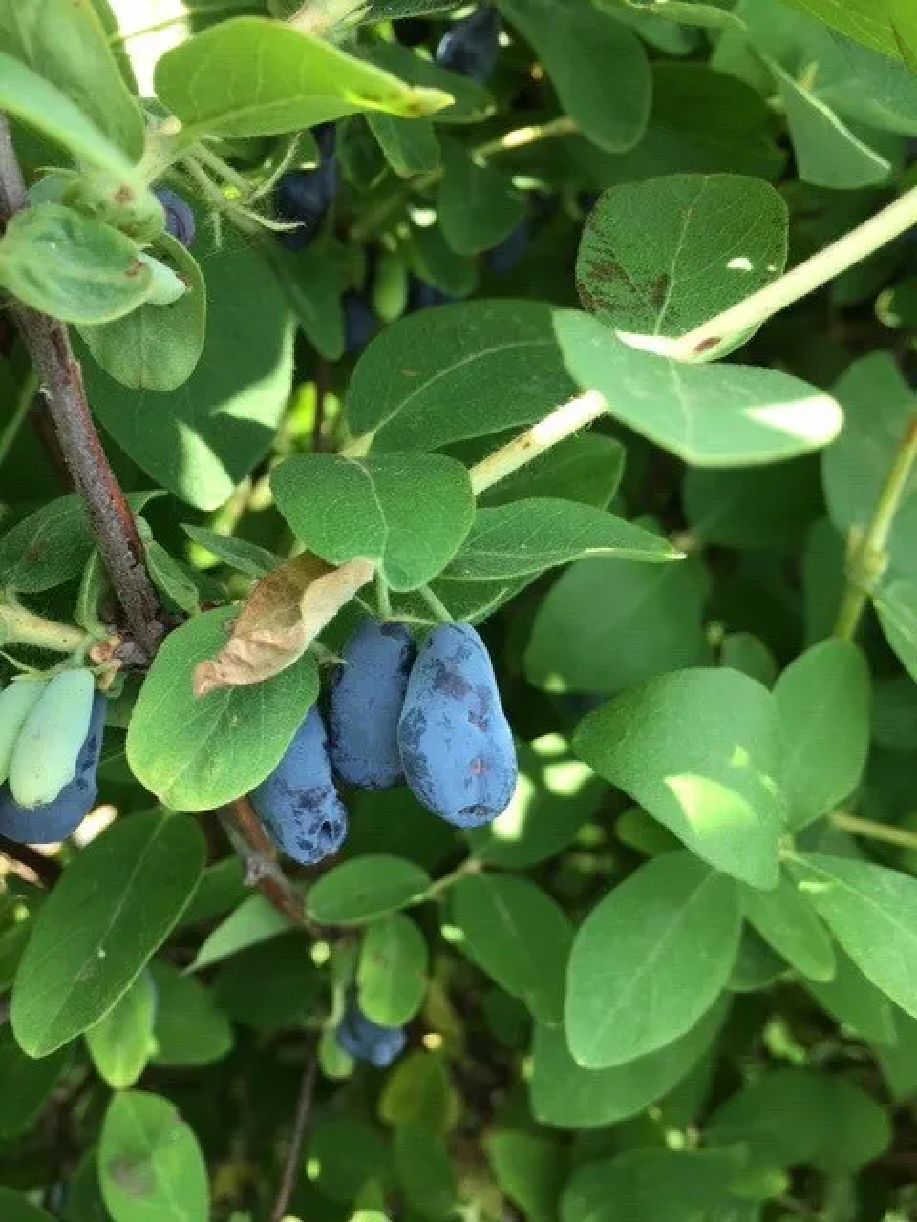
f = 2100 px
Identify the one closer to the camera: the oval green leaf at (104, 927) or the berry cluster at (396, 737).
The berry cluster
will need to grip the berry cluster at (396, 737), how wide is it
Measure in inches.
1 inch
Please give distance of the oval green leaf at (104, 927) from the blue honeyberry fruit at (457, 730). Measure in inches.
3 inches
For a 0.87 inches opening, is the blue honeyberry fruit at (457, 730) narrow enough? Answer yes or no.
Yes
